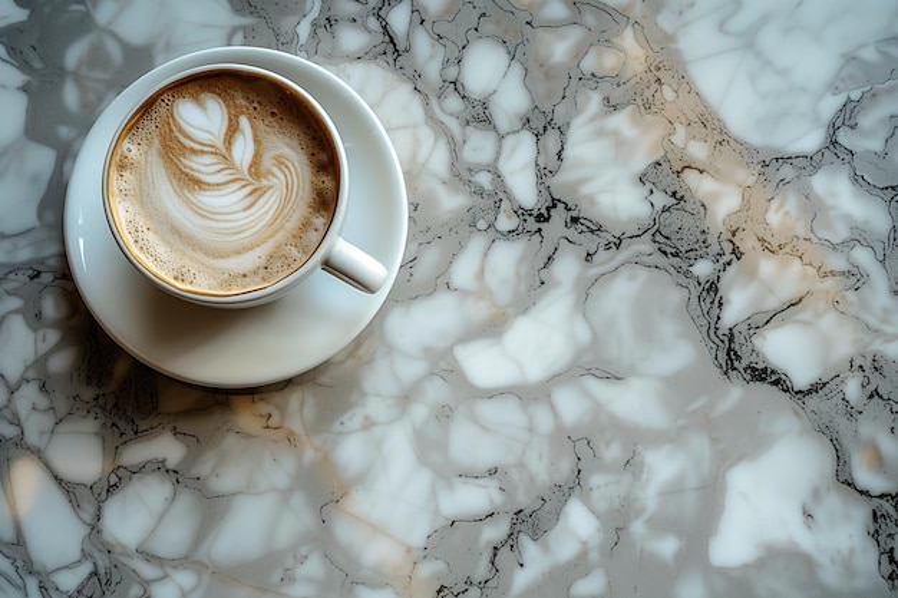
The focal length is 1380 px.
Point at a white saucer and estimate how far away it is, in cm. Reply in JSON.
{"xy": [261, 326], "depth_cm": 62.5}
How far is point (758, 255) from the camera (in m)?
0.68
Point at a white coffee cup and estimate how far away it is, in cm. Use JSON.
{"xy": [231, 190], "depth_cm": 59.5}
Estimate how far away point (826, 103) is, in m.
0.69
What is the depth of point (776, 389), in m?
0.67
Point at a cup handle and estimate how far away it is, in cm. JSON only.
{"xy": [355, 267], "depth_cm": 58.8}
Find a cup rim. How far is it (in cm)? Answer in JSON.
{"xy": [238, 294], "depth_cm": 58.1}
